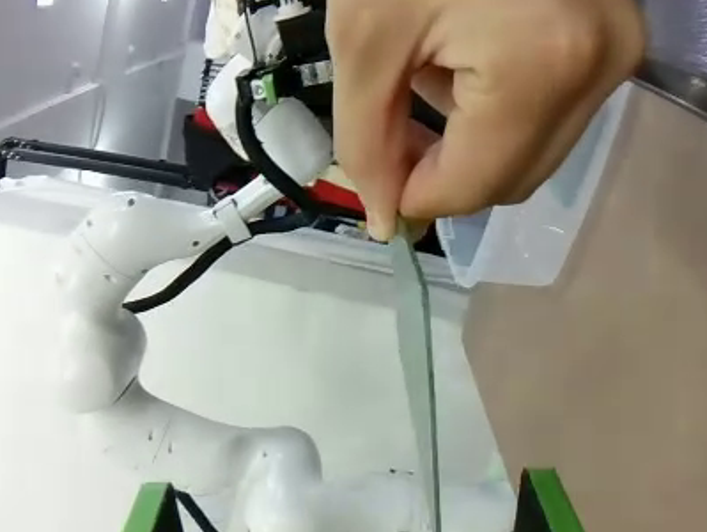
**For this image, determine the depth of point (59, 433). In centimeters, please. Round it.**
Around 202 centimeters.

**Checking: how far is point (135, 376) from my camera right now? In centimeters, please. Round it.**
Roughly 83 centimeters from the viewpoint.

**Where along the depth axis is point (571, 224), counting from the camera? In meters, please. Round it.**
0.61 meters or so.

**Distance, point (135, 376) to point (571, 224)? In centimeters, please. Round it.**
Approximately 59 centimeters.

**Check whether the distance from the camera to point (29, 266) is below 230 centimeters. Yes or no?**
Yes.

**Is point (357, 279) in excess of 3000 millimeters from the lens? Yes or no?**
No.

